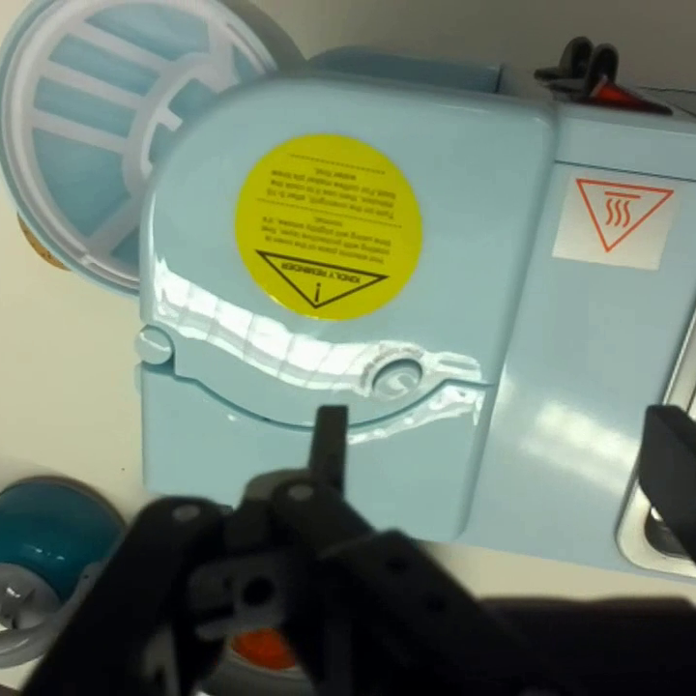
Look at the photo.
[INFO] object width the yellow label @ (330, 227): 65 millimeters
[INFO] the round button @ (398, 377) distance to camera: 264 millimeters
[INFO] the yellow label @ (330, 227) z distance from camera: 242 millimeters
